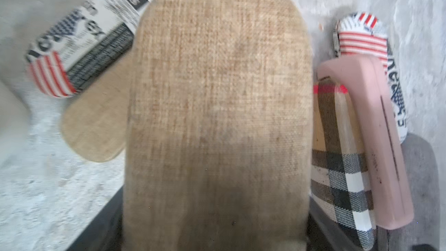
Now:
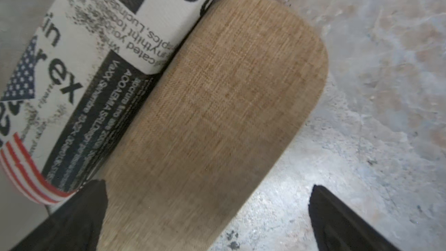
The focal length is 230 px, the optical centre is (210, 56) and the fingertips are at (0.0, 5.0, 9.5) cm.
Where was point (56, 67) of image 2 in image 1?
[90, 23]
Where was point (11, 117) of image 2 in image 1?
[53, 42]
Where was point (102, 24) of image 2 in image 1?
[121, 12]
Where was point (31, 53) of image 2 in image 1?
[74, 15]
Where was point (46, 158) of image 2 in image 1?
[73, 63]
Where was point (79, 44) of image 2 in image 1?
[107, 16]
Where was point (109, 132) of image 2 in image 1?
[110, 58]
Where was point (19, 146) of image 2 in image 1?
[54, 57]
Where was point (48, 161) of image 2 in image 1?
[74, 65]
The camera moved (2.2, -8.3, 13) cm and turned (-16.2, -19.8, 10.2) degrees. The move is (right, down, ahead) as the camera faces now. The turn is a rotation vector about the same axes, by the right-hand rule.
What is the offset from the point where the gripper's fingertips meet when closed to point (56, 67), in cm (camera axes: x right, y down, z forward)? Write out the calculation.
In image 1: (90, 23)
Lens distortion: small
With the camera's turn undone = (90, 23) rotated by (16.2, 19.8, -10.2) degrees = (165, -26)
Parallax in x = 165 − 56 = 109 px
Pixels from centre = 165 − 210 = -45 px
Depth = (focal length × move right − pixels from centre × move ahead) / parallax = (230 × 2.2 − (-45) × 13) / 109 = (506 − (-585)) / 109 = 1091 / 109 = 10.0 cm
Right of the camera = (x − centre x) × depth / focal length = (56 − 210) × 10.0 / 230 = -6.7 cm
Down from the camera = (y − centre y) × depth / focal length = (67 − 56) × 10.0 / 230 = 0.5 cm
Offset = (right, down, depth) − fingertips = (-6.7, 0.5, 10.0) − (0.0, 5.0, 9.5) = (-6.7, -4.5, 0.5) cm
Would closing now pinch that exact spot? no
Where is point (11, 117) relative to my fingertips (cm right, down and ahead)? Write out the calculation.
In image 1: (53, 42)
Lens distortion: small
With the camera's turn undone = (53, 42) rotated by (16.2, 19.8, -10.2) degrees = (141, 0)
Parallax in x = 141 − 11 = 130 px
Pixels from centre = 141 − 210 = -69 px
Depth = (focal length × move right − pixels from centre × move ahead) / parallax = (230 × 2.2 − (-69) × 13) / 130 = (506 − (-897)) / 130 = 1403 / 130 = 10.8 cm
Right of the camera ≈ -9.3 cm
Down from the camera ≈ 2.6 cm
Offset = (right, down, depth) − fingertips = (-9.3, 2.6, 10.8) − (0.0, 5.0, 9.5) = (-9.3, -2.4, 1.3) cm
Would closing now pinch that exact spot? no
